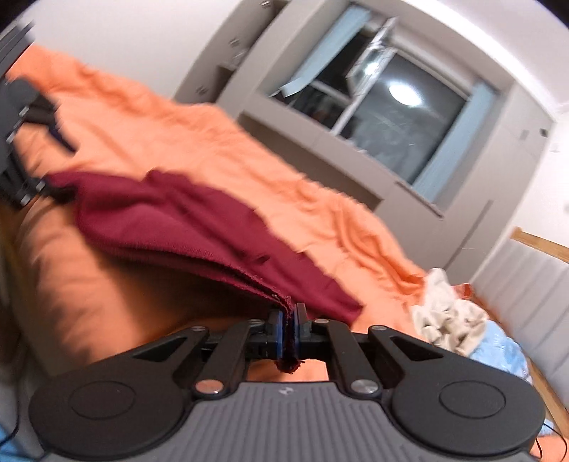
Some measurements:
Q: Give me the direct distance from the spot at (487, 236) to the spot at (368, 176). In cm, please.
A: 110.4 cm
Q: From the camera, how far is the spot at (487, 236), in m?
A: It's about 1.667 m away.
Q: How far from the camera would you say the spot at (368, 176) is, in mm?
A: The camera is 1843 mm from the spot at (368, 176).
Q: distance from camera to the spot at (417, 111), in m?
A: It's roughly 2.328 m from the lens.
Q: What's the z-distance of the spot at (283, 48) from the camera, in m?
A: Roughly 1.754 m.
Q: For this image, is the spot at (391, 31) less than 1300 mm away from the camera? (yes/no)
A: No.
